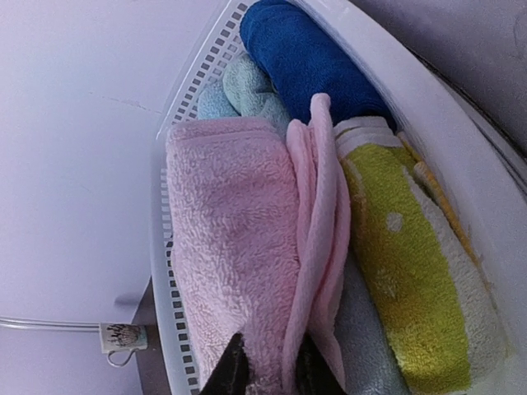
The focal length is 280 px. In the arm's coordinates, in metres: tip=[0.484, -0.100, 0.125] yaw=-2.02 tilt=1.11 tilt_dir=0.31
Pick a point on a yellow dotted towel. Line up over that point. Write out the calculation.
Yellow dotted towel: at (403, 271)
Spot straight below the gripper: (344, 328)
Error right in the image ~ 0.028 m
Error up in the image ~ 0.025 m
Image right, in the arm's axes = (cos(yaw), sin(yaw)) = (cos(-2.02), sin(-2.02)) = (-0.434, -0.901)
Image up, in the arm's axes = (-sin(yaw), cos(yaw)) = (0.901, -0.434)
Move = error right * image right + error up * image up = 0.028 * (-0.434, -0.901) + 0.025 * (0.901, -0.434) = (0.010, -0.036) m
New position = tip + move = (0.484, -0.100) + (0.010, -0.036) = (0.494, -0.136) m
Distance to move = sqrt(0.010**2 + (-0.036)**2) = 0.037 m
Lined up before the move (within 0.02 m)? 0.037 >= 0.02, so no
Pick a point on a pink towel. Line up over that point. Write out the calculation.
Pink towel: at (230, 247)
Spot straight below the gripper: (344, 328)
Error right in the image ~ 0.001 m
Error up in the image ~ 0.036 m
Image right, in the arm's axes = (cos(yaw), sin(yaw)) = (cos(-2.02), sin(-2.02)) = (-0.434, -0.901)
Image up, in the arm's axes = (-sin(yaw), cos(yaw)) = (0.901, -0.434)
Move = error right * image right + error up * image up = 0.001 * (-0.434, -0.901) + 0.036 * (0.901, -0.434) = (0.032, -0.017) m
New position = tip + move = (0.484, -0.100) + (0.032, -0.017) = (0.516, -0.117) m
Distance to move = sqrt(0.032**2 + (-0.017)**2) = 0.036 m
Lined up before the move (within 0.02 m)? 0.036 >= 0.02, so no
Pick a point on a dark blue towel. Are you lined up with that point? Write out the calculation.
Dark blue towel: at (305, 58)
Spot straight below the gripper: (344, 328)
Error right in the image ~ -0.004 m
Error up in the image ~ 0.153 m
Image right, in the arm's axes = (cos(yaw), sin(yaw)) = (cos(-2.02), sin(-2.02)) = (-0.434, -0.901)
Image up, in the arm's axes = (-sin(yaw), cos(yaw)) = (0.901, -0.434)
Move = error right * image right + error up * image up = -0.004 * (-0.434, -0.901) + 0.153 * (0.901, -0.434) = (0.140, -0.063) m
New position = tip + move = (0.484, -0.100) + (0.140, -0.063) = (0.624, -0.163) m
Distance to move = sqrt(0.140**2 + (-0.063)**2) = 0.154 m
Lined up (within 0.02 m)? 0.154 >= 0.02, so no
